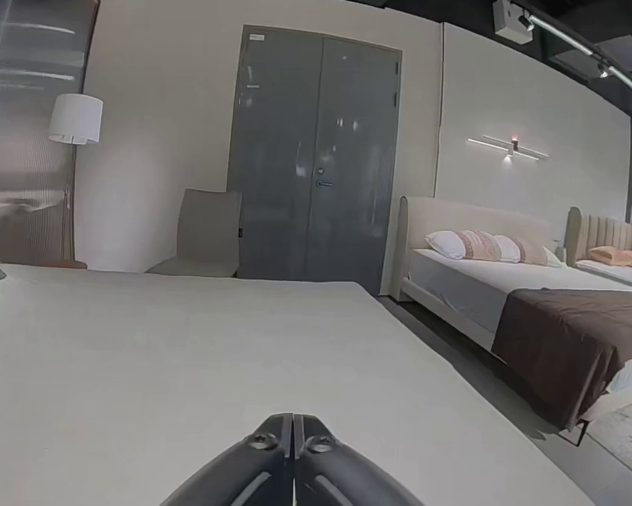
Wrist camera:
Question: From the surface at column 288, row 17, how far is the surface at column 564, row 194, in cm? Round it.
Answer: 360 cm

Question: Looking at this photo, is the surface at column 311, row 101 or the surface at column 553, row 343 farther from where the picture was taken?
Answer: the surface at column 311, row 101

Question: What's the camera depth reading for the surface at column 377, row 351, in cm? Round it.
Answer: 80 cm

